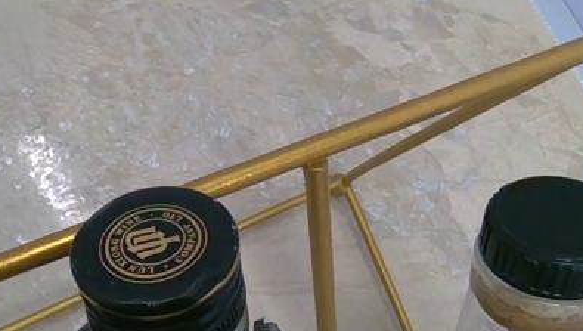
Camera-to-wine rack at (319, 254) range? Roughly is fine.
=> 147 mm
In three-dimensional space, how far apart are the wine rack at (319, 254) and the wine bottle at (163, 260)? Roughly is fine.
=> 54 mm
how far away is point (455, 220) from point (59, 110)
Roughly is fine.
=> 225 mm
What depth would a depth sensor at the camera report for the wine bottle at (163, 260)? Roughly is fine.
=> 101 mm
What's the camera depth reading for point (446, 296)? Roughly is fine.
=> 357 mm
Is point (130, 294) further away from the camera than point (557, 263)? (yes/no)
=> no
